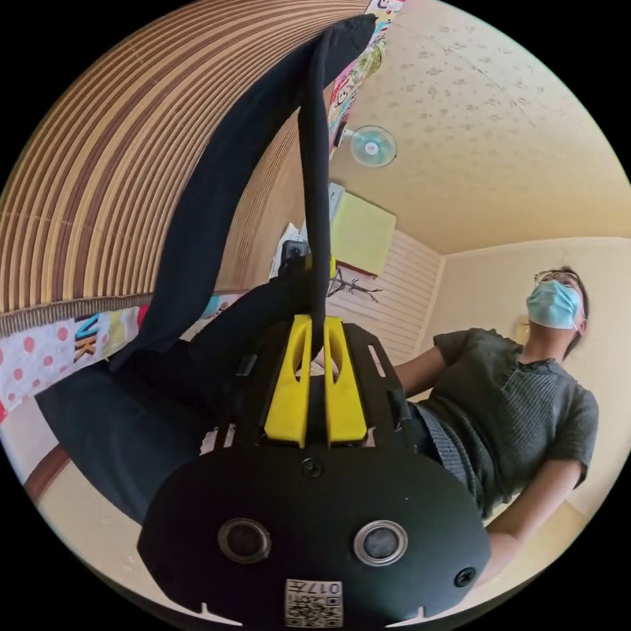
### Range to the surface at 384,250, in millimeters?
about 2248 mm

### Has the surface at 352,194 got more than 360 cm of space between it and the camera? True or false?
false

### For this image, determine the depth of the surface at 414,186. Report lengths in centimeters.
about 149 cm

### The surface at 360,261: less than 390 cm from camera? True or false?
true

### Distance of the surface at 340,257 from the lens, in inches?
about 87 in

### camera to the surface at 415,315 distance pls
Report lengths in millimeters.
about 2755 mm

